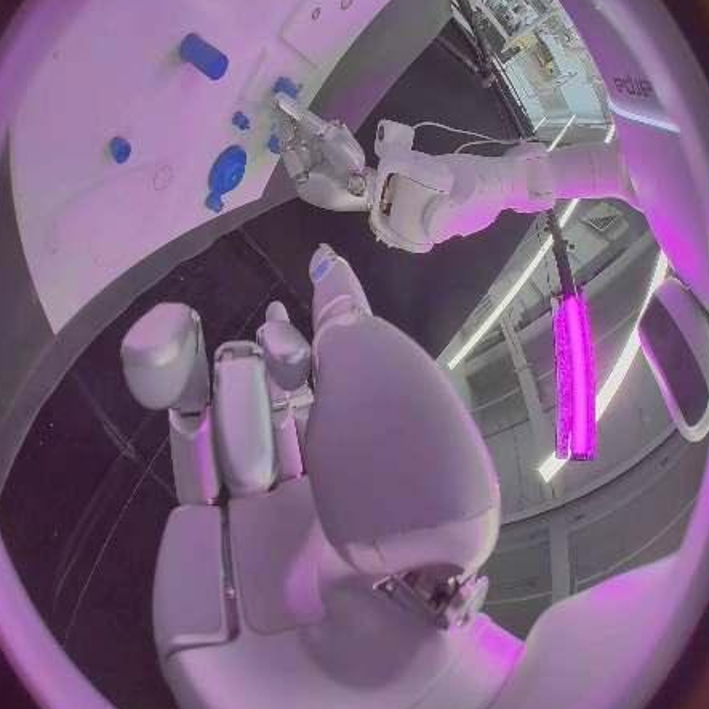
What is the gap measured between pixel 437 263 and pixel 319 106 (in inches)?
40.16

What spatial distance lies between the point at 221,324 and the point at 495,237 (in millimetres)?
1497

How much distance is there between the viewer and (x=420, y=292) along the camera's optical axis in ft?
3.994

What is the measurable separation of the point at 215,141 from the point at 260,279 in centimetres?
73.2

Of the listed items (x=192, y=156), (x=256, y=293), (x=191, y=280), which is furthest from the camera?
(x=256, y=293)

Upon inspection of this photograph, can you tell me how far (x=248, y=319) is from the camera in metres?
0.794

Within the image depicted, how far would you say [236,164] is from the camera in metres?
0.204

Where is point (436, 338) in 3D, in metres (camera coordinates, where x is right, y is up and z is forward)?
(0.528, 0.080, 1.336)

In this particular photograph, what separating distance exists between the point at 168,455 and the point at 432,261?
4.585 ft

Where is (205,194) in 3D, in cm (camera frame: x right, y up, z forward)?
(-19.6, 16.9, 21.0)

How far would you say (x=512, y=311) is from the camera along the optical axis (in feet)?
9.404

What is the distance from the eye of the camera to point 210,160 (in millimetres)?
175

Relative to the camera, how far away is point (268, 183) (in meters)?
0.356

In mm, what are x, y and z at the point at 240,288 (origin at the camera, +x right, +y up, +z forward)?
(-455, 210, 772)

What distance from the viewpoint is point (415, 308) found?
4.124 ft

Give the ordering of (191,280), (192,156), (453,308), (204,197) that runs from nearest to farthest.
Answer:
1. (192,156)
2. (204,197)
3. (191,280)
4. (453,308)

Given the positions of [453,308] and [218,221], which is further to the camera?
[453,308]

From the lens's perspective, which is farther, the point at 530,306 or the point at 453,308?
the point at 530,306

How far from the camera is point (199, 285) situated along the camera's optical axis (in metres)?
0.628

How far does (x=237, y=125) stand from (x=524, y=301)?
3881 mm

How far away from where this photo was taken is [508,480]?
2099mm

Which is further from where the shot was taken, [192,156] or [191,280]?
[191,280]
